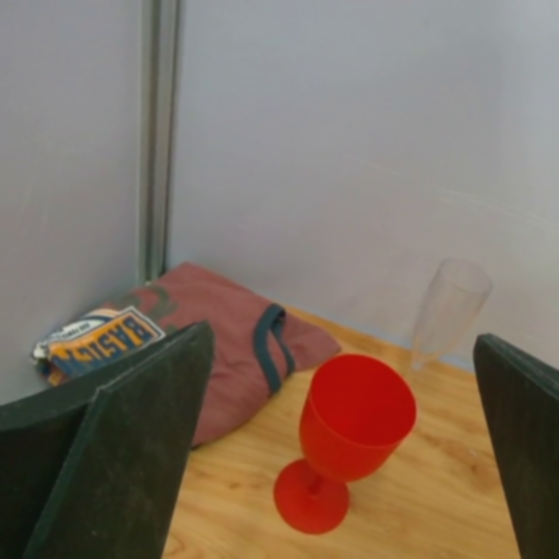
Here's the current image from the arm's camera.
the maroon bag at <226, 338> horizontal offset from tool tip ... 14 centimeters to the left.
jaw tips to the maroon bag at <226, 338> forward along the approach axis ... 20 centimeters.
